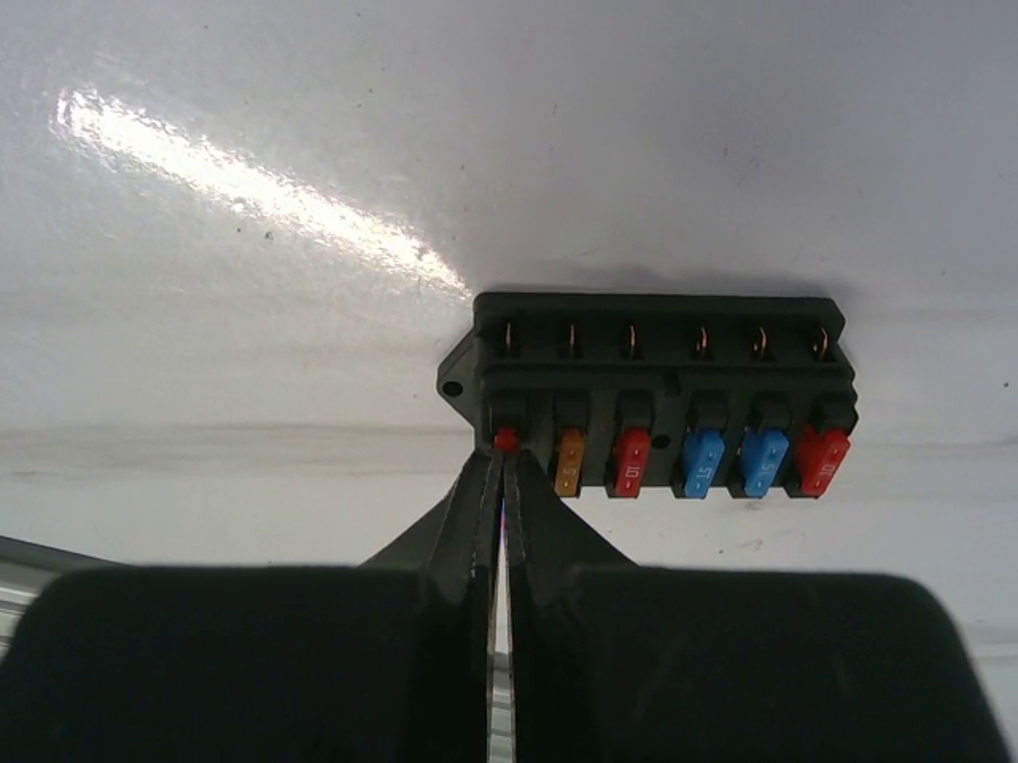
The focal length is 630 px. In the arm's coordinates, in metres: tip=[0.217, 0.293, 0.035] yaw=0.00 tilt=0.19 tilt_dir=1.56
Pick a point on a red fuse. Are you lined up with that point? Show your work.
Red fuse: at (821, 452)
Going straight down, the gripper lands at: (493, 375)
Gap right in the image ≈ 0.078 m
Gap up in the image ≈ 0.004 m
Image right, in the arm's axes = (cos(yaw), sin(yaw)) = (cos(0.00), sin(0.00)) = (1.000, 0.000)
Image up, in the arm's axes = (-sin(yaw), cos(yaw)) = (0.000, 1.000)
Move = gap right × image right + gap up × image up = 0.078 × (1.000, 0.000) + 0.004 × (0.000, 1.000) = (0.078, 0.004) m
New position = tip + move = (0.217, 0.293) + (0.078, 0.004) = (0.295, 0.297) m
Length of the move = √(0.078² + 0.004²) = 0.078 m
Lined up (within 0.02 m)? 0.078 ≥ 0.02, so no
